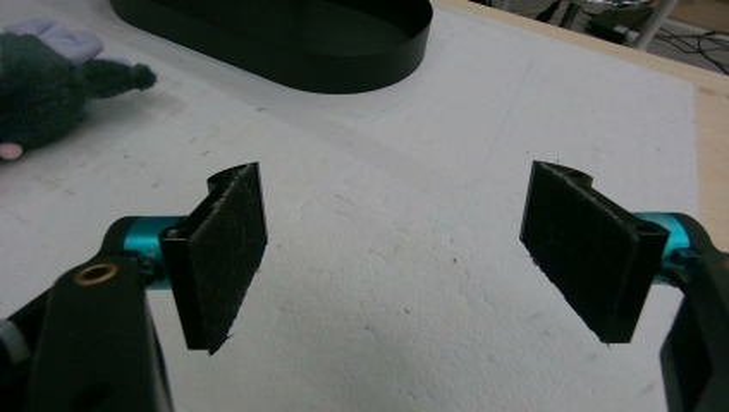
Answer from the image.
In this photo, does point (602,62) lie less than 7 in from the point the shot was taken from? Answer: no
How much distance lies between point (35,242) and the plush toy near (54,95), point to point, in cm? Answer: 8.0 cm
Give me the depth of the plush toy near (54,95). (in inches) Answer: 7.8 in
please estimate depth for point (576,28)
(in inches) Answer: 68.5 in
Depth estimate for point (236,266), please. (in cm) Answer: 9.0 cm
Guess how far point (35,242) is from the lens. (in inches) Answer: 6.9 in
